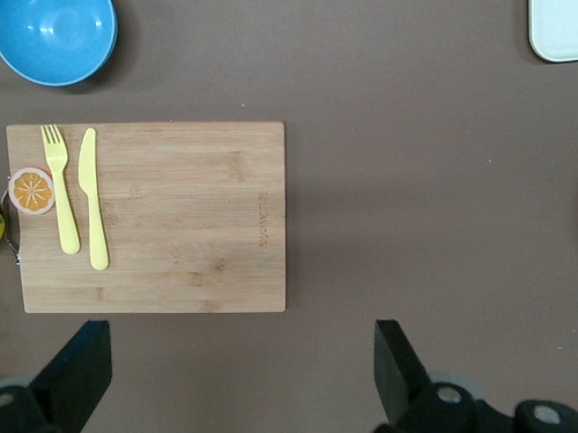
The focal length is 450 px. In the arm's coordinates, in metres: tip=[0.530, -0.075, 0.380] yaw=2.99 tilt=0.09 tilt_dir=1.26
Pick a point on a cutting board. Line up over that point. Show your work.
Cutting board: at (154, 216)
Going straight down, the gripper lands at: (267, 157)
Gap right in the image ≈ -0.139 m
Gap up in the image ≈ -0.069 m
Image right, in the arm's axes = (cos(yaw), sin(yaw)) = (cos(2.99), sin(2.99)) = (-0.989, 0.151)
Image up, in the arm's axes = (-sin(yaw), cos(yaw)) = (-0.151, -0.989)
Move = gap right × image right + gap up × image up = -0.139 × (-0.989, 0.151) + (-0.069) × (-0.151, -0.989) = (0.148, 0.047) m
Target = tip + move = (0.530, -0.075) + (0.148, 0.047) = (0.678, -0.028) m
Length of the move = √(0.148² + 0.047²) = 0.155 m
Lined up to begin with (within 0.02 m)? 0.155 ≥ 0.02, so no
